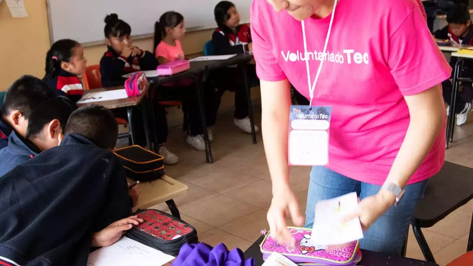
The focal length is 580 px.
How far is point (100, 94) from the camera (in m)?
3.55
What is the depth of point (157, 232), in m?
1.73
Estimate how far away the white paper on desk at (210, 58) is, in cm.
452.7
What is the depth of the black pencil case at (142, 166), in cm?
236.9
